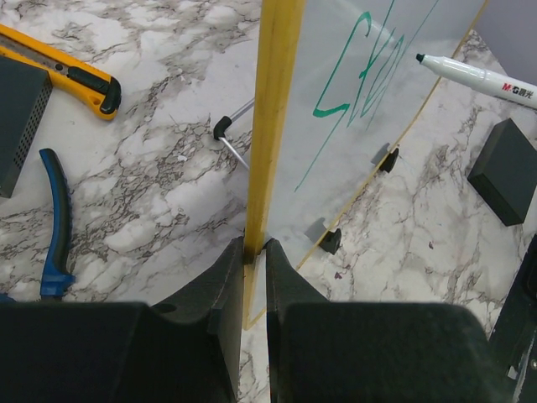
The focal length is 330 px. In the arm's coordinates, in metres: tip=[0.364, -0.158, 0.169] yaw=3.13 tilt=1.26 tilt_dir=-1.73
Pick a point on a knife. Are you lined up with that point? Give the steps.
Knife: pixel (71, 71)
Where the gripper would land if it went straight down: (256, 247)
Offset right in the picture ≈ -0.116 m
Offset up in the picture ≈ 0.162 m
Picture right, in the arm's axes = (cos(yaw), sin(yaw)) = (cos(3.13), sin(3.13)) = (-1.000, 0.012)
Picture up, in the arm's axes = (-sin(yaw), cos(yaw)) = (-0.012, -1.000)
Move = offset right × picture right + offset up × picture up = -0.116 × (-1.000, 0.012) + 0.162 × (-0.012, -1.000) = (0.114, -0.163) m
Target = tip + move = (0.364, -0.158) + (0.114, -0.163) = (0.478, -0.321) m
Distance to move = √(0.114² + (-0.163)²) = 0.199 m
Lined up (within 0.02 m)? 0.199 ≥ 0.02, so no
